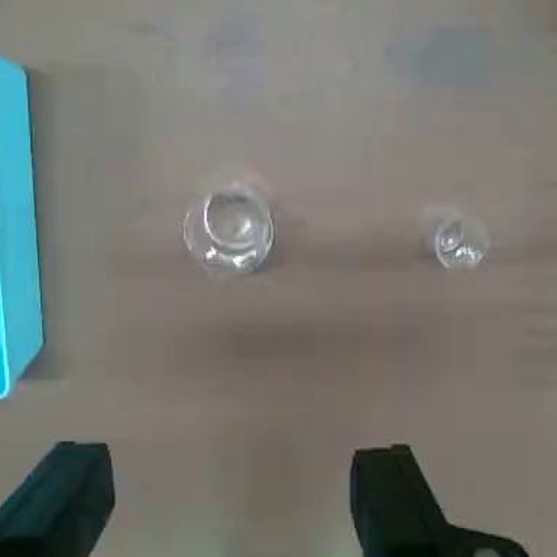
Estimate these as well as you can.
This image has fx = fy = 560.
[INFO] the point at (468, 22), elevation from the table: 0 cm
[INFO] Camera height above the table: 58 cm
